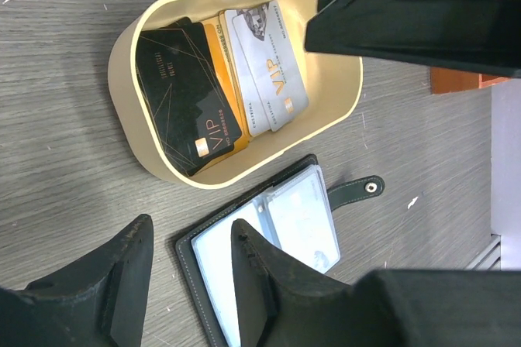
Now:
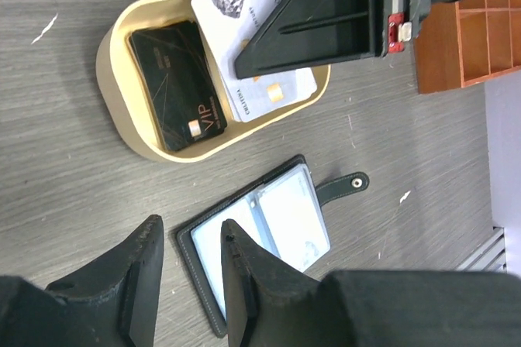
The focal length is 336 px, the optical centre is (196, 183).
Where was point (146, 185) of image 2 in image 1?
[141, 185]
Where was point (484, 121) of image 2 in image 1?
[489, 126]
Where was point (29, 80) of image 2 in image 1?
[0, 49]
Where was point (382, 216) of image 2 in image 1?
[390, 223]
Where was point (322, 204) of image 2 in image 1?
[333, 210]
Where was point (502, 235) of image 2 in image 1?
[499, 243]
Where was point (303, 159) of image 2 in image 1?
[315, 160]
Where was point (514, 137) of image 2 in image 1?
[518, 143]
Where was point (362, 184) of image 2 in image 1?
[376, 189]
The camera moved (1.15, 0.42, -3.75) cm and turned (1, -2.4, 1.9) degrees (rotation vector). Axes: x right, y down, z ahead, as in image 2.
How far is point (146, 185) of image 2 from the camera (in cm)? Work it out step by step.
Match in image 1: (141, 185)
Lens distortion: small
Corrected for the turn = (141, 185) rotated by (-1, 2.4, -1.9) degrees = (156, 192)
Parallax in x = 156 - 146 = 10 px
Pixels from centre = 156 - 196 = -40 px
Depth = (focal length * move right - pixels from centre * move ahead) / parallax = (336 * 1.15 - (-40) * (-3.75)) / 10 = (386.4 - 150) / 10 = 236.4 / 10 = 23.6 cm
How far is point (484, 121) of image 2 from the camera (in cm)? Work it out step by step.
Match in image 1: (489, 126)
Lens distortion: small
Corrected for the turn = (489, 126) rotated by (-1, 2.4, -1.9) degrees = (512, 120)
Parallax in x = 512 - 484 = 28 px
Pixels from centre = 512 - 196 = 316 px
Depth = (focal length * move right - pixels from centre * move ahead) / parallax = (336 * 1.15 - 316 * (-3.75)) / 28 = (386.4 - (-1185)) / 28 = 1571.4 / 28 = 56.1 cm
